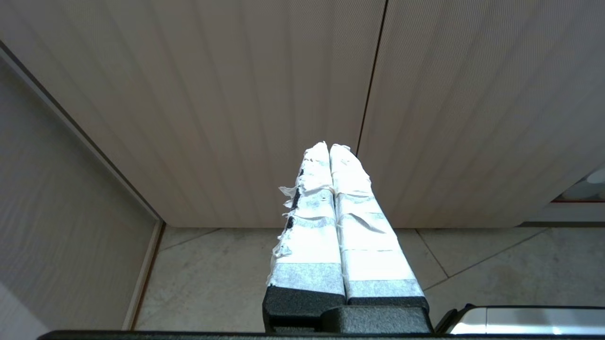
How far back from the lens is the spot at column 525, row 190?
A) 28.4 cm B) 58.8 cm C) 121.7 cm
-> B)
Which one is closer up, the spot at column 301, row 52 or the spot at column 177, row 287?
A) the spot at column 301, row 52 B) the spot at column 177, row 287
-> A)
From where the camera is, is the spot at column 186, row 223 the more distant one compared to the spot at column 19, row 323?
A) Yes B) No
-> A)
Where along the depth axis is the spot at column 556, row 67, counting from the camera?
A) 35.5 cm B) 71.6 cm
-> A)
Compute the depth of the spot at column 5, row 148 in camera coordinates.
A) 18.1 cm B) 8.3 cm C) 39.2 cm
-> C)
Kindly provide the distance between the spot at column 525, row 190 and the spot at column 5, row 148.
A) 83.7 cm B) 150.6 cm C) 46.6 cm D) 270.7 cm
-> A)
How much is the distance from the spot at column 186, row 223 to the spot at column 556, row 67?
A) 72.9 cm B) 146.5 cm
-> A)
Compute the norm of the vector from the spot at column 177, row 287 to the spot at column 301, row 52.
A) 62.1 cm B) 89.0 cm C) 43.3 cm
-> A)
